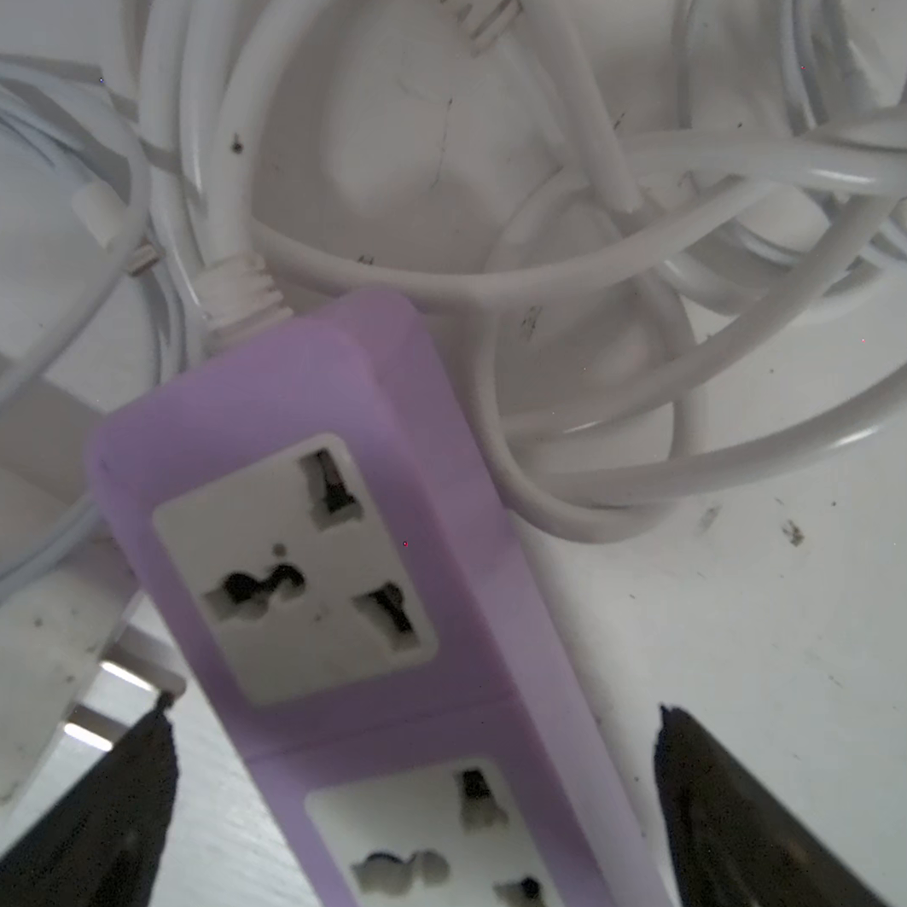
From the tips of the fingers, how far is it to the lilac power strip at pixel (292, 486)? No need to be exact. Tell me briefly.
I'd put it at 5 cm.
What's the distance to the purple power strip at pixel (343, 372) from the camera position? No need to be exact. Tell me briefly.
7 cm from the camera.
Report the horizontal and vertical correction that brings the gripper in line with the purple power strip at pixel (343, 372). No need to be exact. Tell me briefly.
Adjust 1 cm left and 6 cm up.
